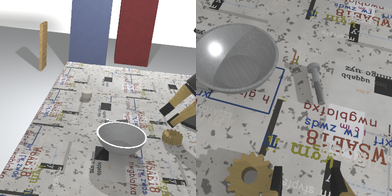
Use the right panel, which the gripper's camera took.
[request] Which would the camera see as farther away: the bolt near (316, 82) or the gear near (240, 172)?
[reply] The bolt.
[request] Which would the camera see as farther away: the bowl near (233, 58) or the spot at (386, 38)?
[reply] The spot at (386, 38).
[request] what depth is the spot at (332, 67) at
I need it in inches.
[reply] 10.1 in.
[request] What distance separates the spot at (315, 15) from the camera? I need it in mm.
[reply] 303 mm.
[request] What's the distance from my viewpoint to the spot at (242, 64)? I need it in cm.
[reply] 24.5 cm.
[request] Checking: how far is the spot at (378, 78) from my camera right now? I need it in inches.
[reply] 10.0 in.
